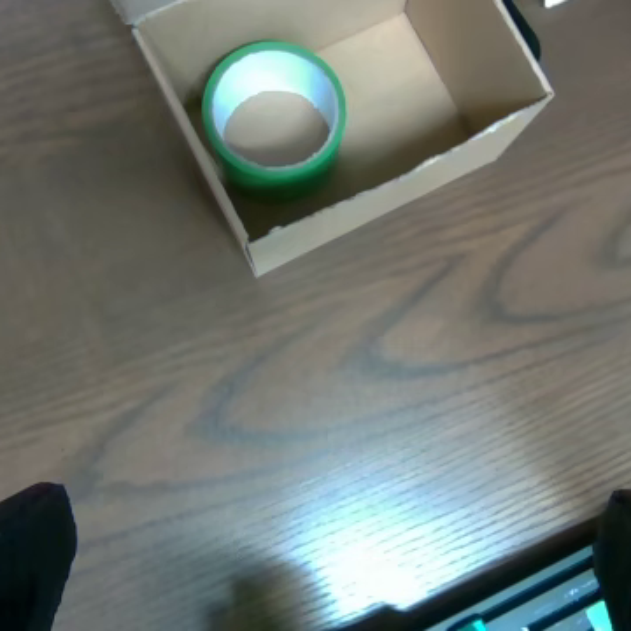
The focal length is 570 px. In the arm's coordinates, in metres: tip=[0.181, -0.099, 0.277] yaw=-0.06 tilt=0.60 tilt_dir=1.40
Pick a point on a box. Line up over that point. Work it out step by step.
Box: pixel (430, 60)
Where the gripper would land: (296, 426)
Error right in the picture ≈ 0.091 m
Error up in the picture ≈ 0.265 m
Picture right, in the arm's axes = (cos(yaw), sin(yaw)) = (cos(-0.06), sin(-0.06)) = (0.998, -0.060)
Picture up, in the arm's axes = (-sin(yaw), cos(yaw)) = (0.060, 0.998)
Move = error right × picture right + error up × picture up = 0.091 × (0.998, -0.060) + 0.265 × (0.060, 0.998) = (0.107, 0.259) m
Target = tip + move = (0.181, -0.099) + (0.107, 0.259) = (0.288, 0.160) m
Distance to move = √(0.107² + 0.259²) = 0.280 m
Lined up to begin with (within 0.02 m)? 0.280 ≥ 0.02, so no
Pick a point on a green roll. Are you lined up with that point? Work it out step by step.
Green roll: pixel (270, 67)
Where the gripper would land: (296, 426)
Error right in the picture ≈ -0.023 m
Error up in the picture ≈ 0.235 m
Picture right, in the arm's axes = (cos(yaw), sin(yaw)) = (cos(-0.06), sin(-0.06)) = (0.998, -0.060)
Picture up, in the arm's axes = (-sin(yaw), cos(yaw)) = (0.060, 0.998)
Move = error right × picture right + error up × picture up = -0.023 × (0.998, -0.060) + 0.235 × (0.060, 0.998) = (-0.009, 0.236) m
Target = tip + move = (0.181, -0.099) + (-0.009, 0.236) = (0.172, 0.137) m
Distance to move = √((-0.009)² + 0.236²) = 0.236 m
Lined up (within 0.02 m)? 0.236 ≥ 0.02, so no
